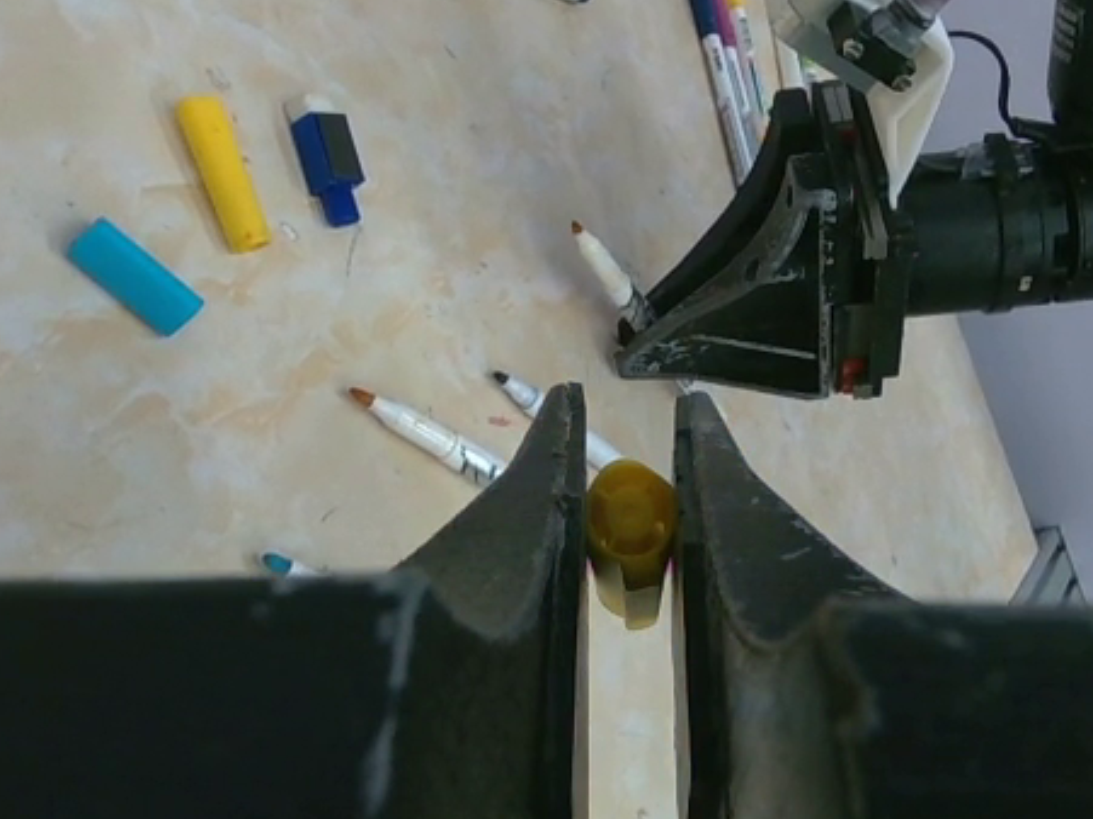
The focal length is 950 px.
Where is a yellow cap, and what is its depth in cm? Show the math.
Position in the image: (202, 119)
Endpoints: (193, 94), (255, 247)
Apparent size = sqrt((255 - 193)^2 + (247 - 94)^2) = 165 px
Actual size: about 4.3 cm
Depth = focal length * actual size / apparent size = 950 * 4.3 / 165 = 24.8 cm
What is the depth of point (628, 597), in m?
0.119
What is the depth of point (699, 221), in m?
0.473
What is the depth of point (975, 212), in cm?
30.7
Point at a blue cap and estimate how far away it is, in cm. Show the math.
Position in the image: (112, 260)
Endpoints: (80, 232), (186, 321)
Apparent size = sqrt((186 - 80)^2 + (321 - 232)^2) = 138 px
Actual size: about 3.0 cm
Depth = focal length * actual size / apparent size = 950 * 3.0 / 138 = 20.7 cm
